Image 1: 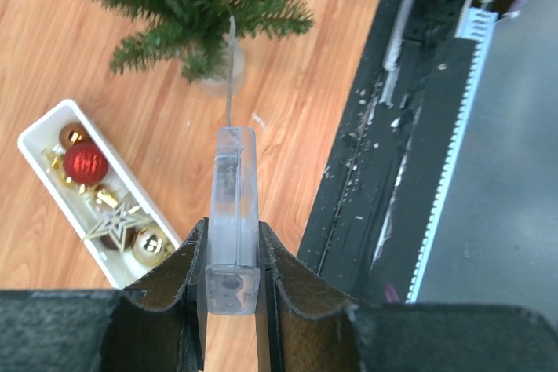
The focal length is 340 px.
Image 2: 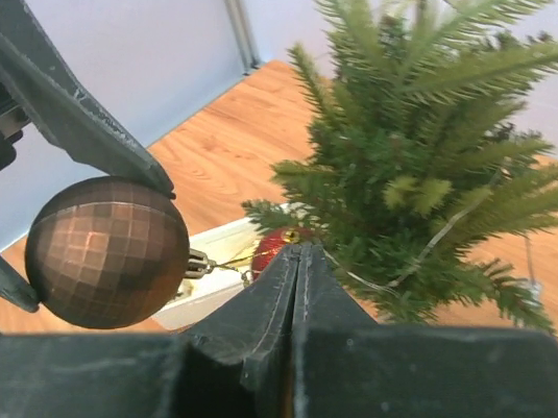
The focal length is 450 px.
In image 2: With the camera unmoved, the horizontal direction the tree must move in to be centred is left.
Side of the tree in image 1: left.
